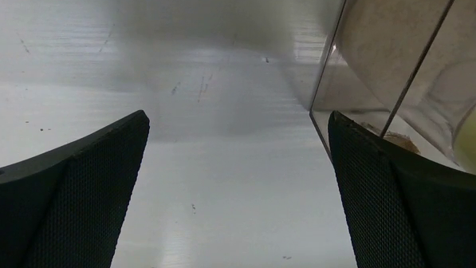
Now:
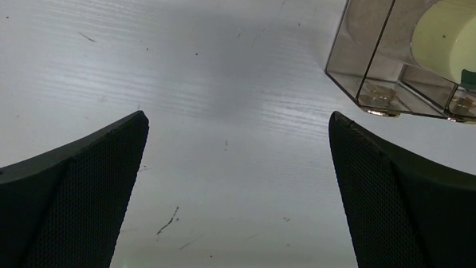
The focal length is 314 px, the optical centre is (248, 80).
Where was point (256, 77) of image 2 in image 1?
[211, 134]
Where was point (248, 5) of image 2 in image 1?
[172, 46]
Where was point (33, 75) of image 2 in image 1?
out of view
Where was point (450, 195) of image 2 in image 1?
on the gripper
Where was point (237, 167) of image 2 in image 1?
[211, 224]
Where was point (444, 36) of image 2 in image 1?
out of view
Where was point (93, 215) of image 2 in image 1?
on the gripper
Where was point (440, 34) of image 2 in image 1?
out of view
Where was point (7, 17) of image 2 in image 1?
out of view
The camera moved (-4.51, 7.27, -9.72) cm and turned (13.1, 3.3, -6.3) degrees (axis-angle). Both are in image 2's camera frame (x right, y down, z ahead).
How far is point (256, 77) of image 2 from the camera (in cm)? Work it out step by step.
In image 1: (211, 134)
Lens distortion: small
Without the rotation = (211, 134) rotated by (-13.1, -3.3, 6.3) degrees = (179, 207)
Disparity in y = 207 - 77 = 130 px
Pixels from centre = 207 - 80 = 127 px
Depth = (focal length * move down - pixels from centre * move ahead) / disparity = (314 * 7.27 - 127 * (-9.72)) / 130 = (2282.78 - (-1234.44)) / 130 = 3517.22 / 130 = 27.1 cm
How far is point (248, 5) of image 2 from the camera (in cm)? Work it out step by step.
In image 1: (172, 46)
Lens distortion: small
Without the rotation = (172, 46) rotated by (-13.1, -3.3, 6.3) degrees = (153, 109)
Disparity in y = 109 - 5 = 104 px
Pixels from centre = 109 - 80 = 29 px
Depth = (focal length * move down - pixels from centre * move ahead) / disparity = (314 * 7.27 - 29 * (-9.72)) / 104 = (2282.78 - (-281.88)) / 104 = 2564.66 / 104 = 24.7 cm
